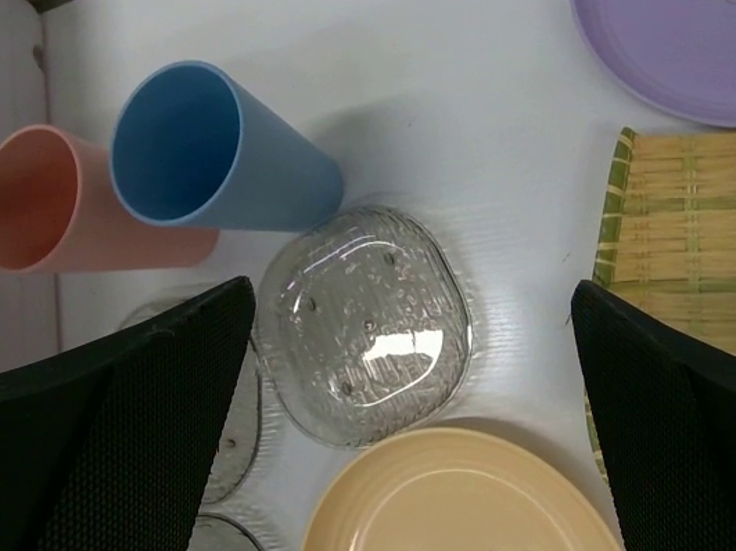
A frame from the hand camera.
How far ahead of the fingertips is the blue cup, measured along the gripper's pointing direction? Answer: Approx. 167mm.
fingertips to the woven plate seen at (x=732, y=233) under 300mm? Yes or no? Answer: Yes.
i need the depth for the orange-yellow plate seen at (x=430, y=492) Answer: Approx. 323mm.
